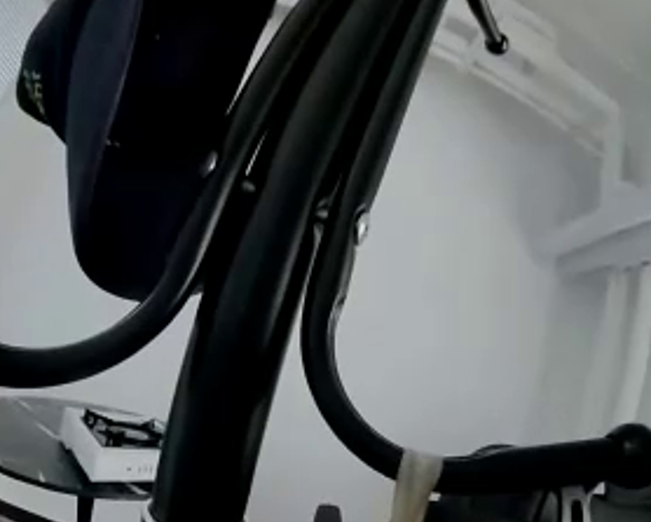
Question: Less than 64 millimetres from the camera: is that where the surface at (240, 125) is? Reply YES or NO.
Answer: NO.

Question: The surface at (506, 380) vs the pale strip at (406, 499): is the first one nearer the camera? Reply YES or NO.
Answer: NO.

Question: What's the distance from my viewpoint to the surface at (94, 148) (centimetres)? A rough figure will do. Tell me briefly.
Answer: The surface at (94, 148) sits 10 centimetres from the camera.

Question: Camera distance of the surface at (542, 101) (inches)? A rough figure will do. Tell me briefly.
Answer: The surface at (542, 101) appears at a camera distance of 67 inches.

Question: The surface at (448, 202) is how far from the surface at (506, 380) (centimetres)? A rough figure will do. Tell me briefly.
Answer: A string stretched from the surface at (506, 380) to the surface at (448, 202) would measure 93 centimetres.

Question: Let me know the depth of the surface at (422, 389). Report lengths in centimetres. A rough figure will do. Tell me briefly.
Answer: The distance between the lens and the surface at (422, 389) is 146 centimetres.

